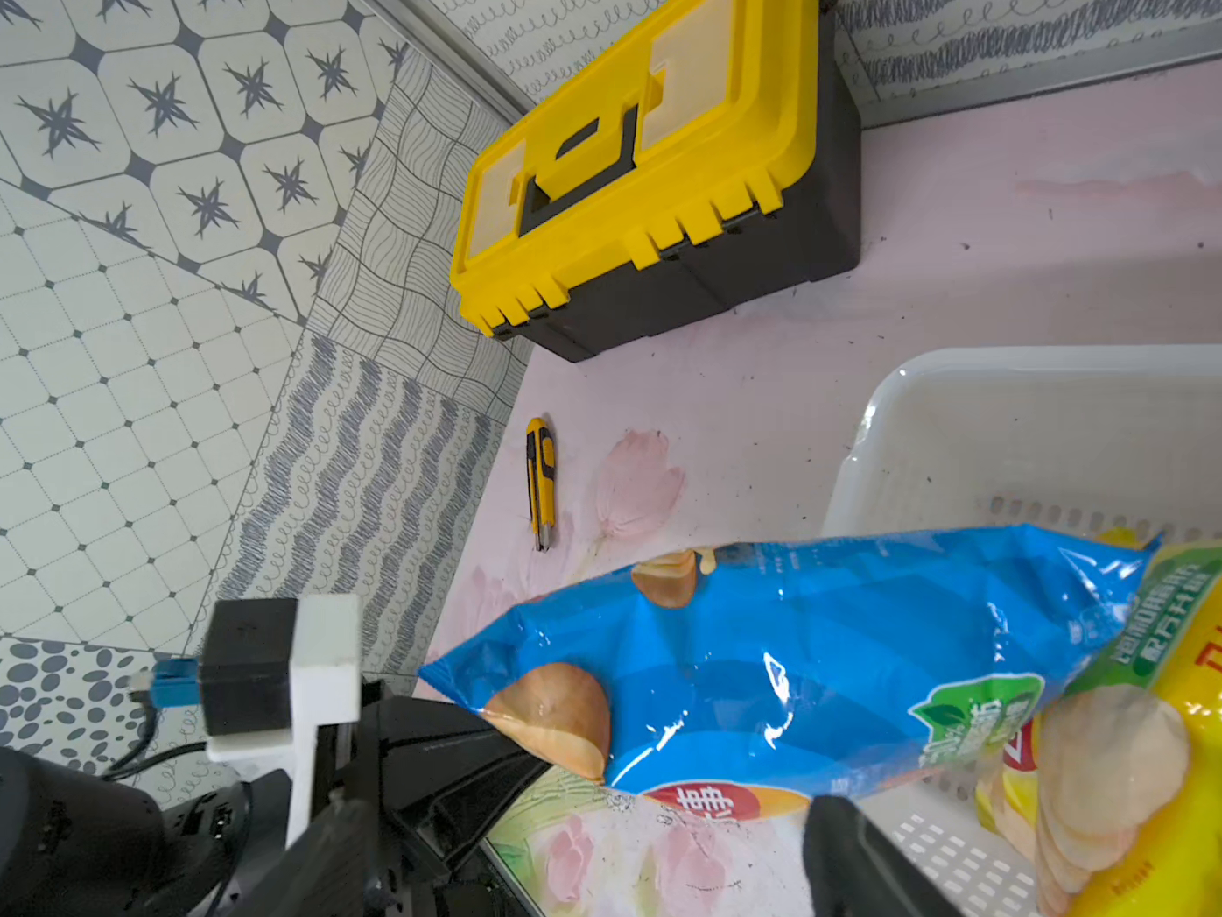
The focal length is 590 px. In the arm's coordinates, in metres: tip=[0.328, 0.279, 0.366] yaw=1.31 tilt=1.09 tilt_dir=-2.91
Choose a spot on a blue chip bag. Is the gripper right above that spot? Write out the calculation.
Blue chip bag: at (794, 675)
Going straight down, the gripper lands at: (986, 805)
Error right in the picture: about -0.001 m
Error up in the picture: about 0.034 m
Picture right, in the arm's axes = (cos(yaw), sin(yaw)) = (cos(1.31), sin(1.31)) = (0.258, 0.966)
Picture up, in the arm's axes = (-sin(yaw), cos(yaw)) = (-0.966, 0.258)
Move = error right * picture right + error up * picture up = -0.001 * (0.258, 0.966) + 0.034 * (-0.966, 0.258) = (-0.033, 0.008) m
New position = tip + move = (0.328, 0.279) + (-0.033, 0.008) = (0.295, 0.287) m
Length of the move = sqrt((-0.033)^2 + 0.008^2) = 0.034 m
Lined up (within 0.02 m)? 0.034 >= 0.02, so no
